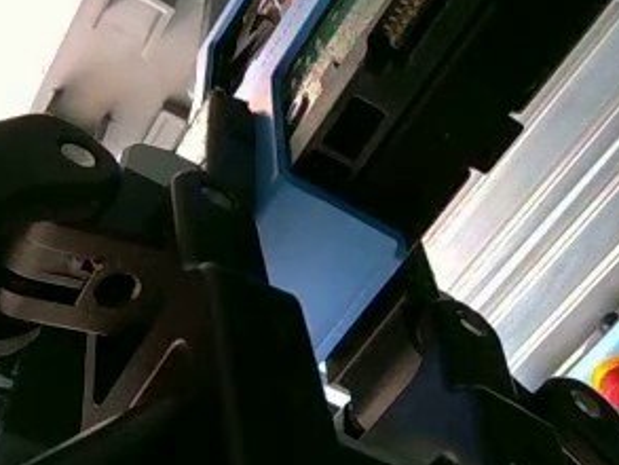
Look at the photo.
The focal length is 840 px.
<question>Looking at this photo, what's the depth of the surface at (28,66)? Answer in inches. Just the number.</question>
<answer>19.9</answer>
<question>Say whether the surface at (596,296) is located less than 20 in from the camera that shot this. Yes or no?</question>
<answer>no</answer>
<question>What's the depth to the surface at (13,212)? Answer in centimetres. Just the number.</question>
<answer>9.5</answer>
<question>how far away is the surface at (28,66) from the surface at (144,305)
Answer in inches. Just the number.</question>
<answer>17.1</answer>
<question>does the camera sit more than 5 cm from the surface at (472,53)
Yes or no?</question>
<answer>yes</answer>
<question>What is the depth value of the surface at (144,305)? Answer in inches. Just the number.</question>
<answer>4.5</answer>
